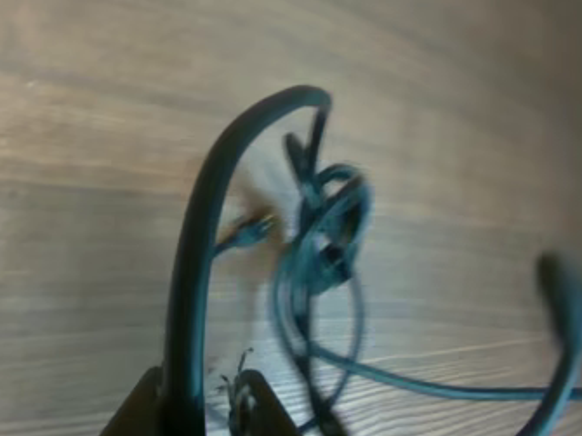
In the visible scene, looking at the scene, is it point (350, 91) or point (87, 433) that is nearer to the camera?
point (87, 433)

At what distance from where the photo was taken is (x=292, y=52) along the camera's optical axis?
1.306ft

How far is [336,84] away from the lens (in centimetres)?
43.1

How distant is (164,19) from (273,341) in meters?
0.224

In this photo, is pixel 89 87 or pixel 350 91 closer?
pixel 89 87

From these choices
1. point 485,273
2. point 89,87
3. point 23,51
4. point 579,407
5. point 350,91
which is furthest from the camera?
point 579,407

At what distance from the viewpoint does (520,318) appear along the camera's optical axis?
2.176ft

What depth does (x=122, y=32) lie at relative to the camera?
0.302m

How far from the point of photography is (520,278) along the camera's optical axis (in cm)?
66.0

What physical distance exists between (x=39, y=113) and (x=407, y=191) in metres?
0.325

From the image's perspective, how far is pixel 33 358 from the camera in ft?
0.905

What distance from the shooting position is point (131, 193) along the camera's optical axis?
31.2 centimetres

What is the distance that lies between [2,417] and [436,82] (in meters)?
0.440

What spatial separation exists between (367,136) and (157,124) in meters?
0.196

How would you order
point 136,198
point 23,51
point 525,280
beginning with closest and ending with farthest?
point 23,51 → point 136,198 → point 525,280

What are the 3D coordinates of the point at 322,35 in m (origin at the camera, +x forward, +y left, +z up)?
(0.418, -0.022, 0.135)

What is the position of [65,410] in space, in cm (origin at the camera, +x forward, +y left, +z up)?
(28.9, 12.0, -10.3)

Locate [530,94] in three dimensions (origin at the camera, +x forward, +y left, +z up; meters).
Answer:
(0.661, -0.262, 0.138)

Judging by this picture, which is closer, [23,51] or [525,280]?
[23,51]

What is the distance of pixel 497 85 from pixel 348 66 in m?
0.236

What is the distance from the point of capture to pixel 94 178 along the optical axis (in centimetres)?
29.5

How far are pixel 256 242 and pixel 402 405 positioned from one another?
22.8 centimetres

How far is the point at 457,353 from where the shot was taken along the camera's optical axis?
0.571 meters
